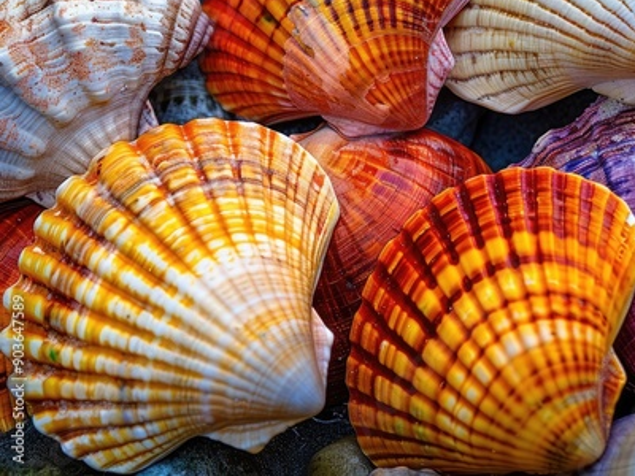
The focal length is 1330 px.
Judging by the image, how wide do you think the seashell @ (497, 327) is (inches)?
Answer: Around 2.2 in.
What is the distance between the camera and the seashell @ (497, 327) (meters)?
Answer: Around 0.220 m.
